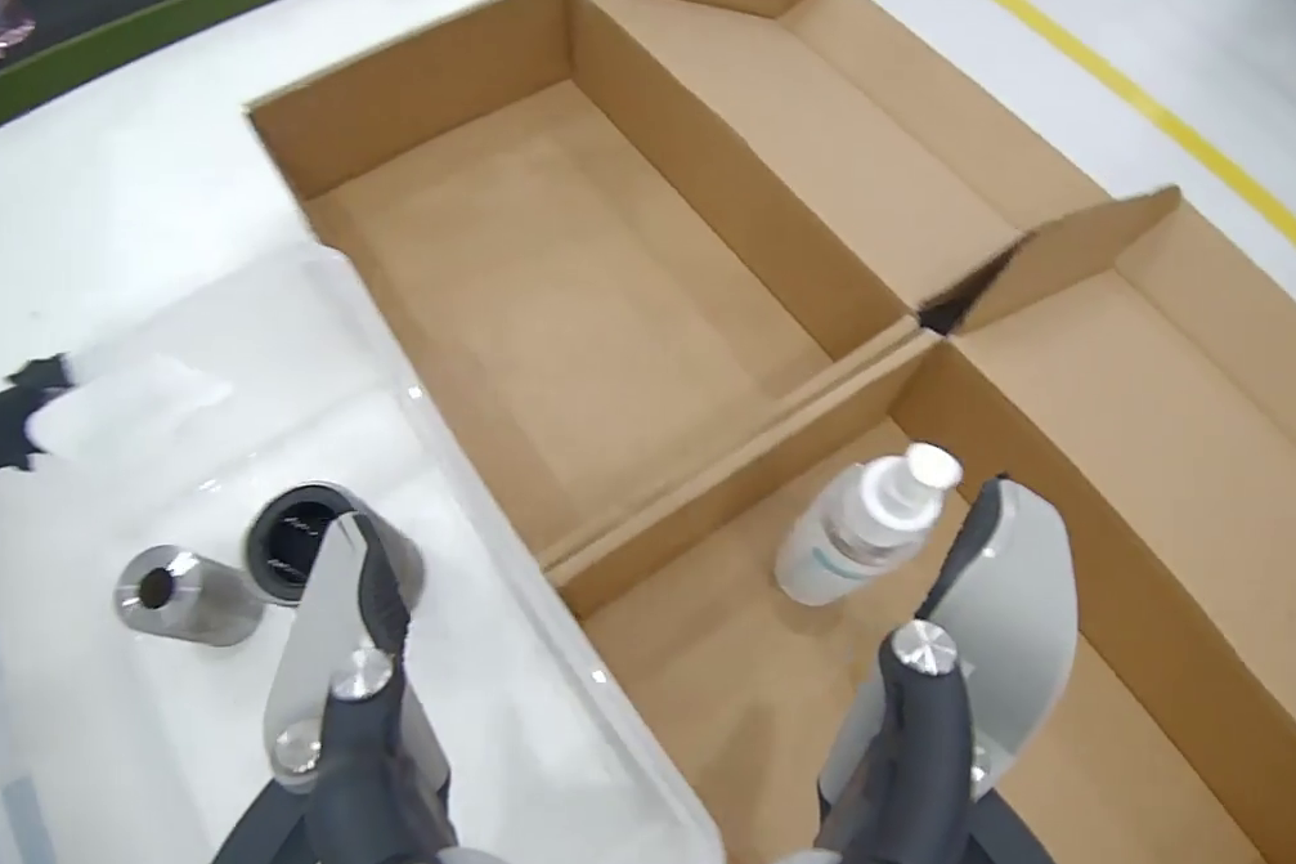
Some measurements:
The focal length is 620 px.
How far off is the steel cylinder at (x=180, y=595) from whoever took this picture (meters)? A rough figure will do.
About 0.25 meters.
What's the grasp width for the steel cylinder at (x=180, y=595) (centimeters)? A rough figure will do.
About 4 centimeters.
